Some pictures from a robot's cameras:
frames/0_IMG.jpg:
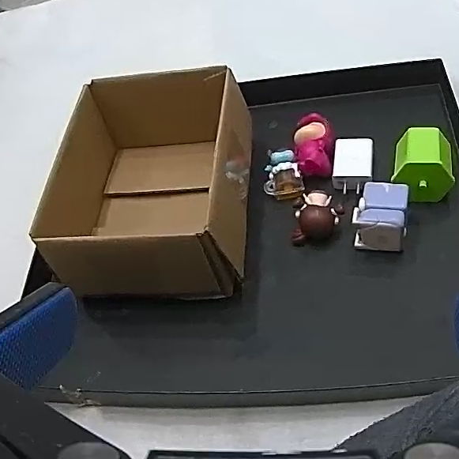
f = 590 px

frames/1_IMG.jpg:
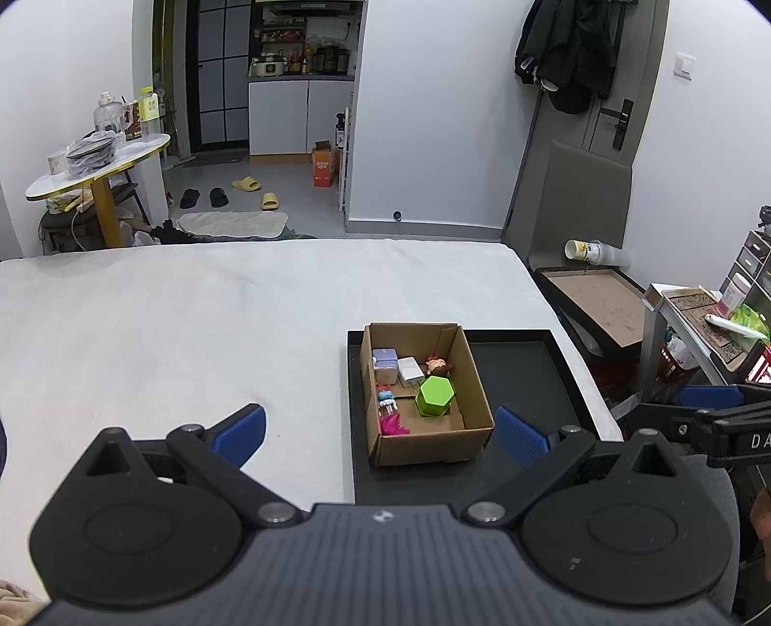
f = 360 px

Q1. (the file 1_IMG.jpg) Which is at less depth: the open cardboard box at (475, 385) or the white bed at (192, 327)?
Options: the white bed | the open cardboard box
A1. the open cardboard box

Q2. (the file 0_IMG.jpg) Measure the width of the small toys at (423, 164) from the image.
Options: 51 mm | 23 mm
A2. 51 mm

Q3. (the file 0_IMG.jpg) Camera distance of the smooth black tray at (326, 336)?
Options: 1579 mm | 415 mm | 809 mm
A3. 415 mm

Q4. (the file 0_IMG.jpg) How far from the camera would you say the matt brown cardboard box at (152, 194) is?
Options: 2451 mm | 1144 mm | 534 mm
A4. 534 mm

